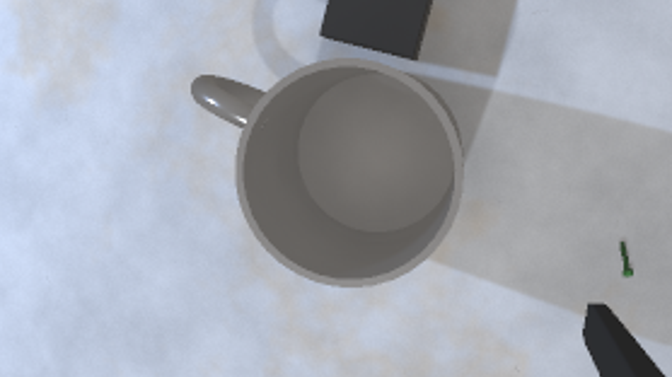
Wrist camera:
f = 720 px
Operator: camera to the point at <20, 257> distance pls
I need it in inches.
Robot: 14.8in
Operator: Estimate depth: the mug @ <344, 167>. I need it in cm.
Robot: 33.5cm
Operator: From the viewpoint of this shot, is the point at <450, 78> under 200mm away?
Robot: Nope
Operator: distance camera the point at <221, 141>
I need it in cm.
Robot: 34.8cm
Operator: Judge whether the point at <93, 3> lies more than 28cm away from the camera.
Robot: Yep
